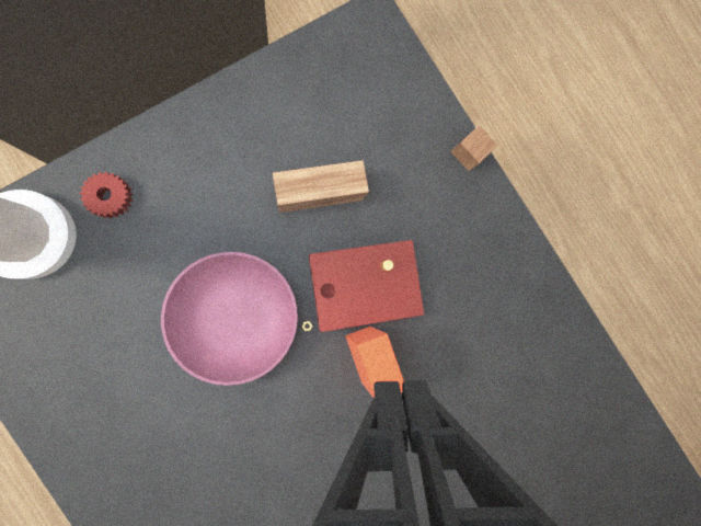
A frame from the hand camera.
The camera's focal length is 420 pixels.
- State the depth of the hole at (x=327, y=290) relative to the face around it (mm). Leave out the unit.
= 13
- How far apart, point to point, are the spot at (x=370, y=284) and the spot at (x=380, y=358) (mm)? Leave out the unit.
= 100
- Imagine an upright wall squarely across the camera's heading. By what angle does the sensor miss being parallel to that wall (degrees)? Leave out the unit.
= 81
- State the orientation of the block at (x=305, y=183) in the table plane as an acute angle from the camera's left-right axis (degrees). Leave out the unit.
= 10
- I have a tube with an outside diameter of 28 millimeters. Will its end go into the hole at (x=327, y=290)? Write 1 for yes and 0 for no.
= 0
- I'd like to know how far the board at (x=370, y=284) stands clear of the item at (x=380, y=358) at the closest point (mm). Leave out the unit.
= 5
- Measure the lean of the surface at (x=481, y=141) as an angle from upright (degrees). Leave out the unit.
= 90
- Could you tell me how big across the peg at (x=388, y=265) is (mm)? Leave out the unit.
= 11
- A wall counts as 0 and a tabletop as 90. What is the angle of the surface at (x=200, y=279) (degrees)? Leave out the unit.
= 51
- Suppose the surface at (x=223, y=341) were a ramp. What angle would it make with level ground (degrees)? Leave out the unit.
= 0
